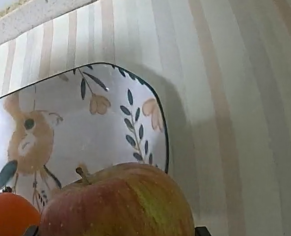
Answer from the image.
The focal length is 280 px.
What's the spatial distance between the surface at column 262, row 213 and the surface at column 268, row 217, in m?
0.005

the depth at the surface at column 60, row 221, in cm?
9.2

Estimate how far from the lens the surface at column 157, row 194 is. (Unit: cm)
9.5

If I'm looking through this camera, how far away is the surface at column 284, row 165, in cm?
18.1

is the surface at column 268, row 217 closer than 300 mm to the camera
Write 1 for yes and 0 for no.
1

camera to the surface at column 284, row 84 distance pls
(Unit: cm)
20.1

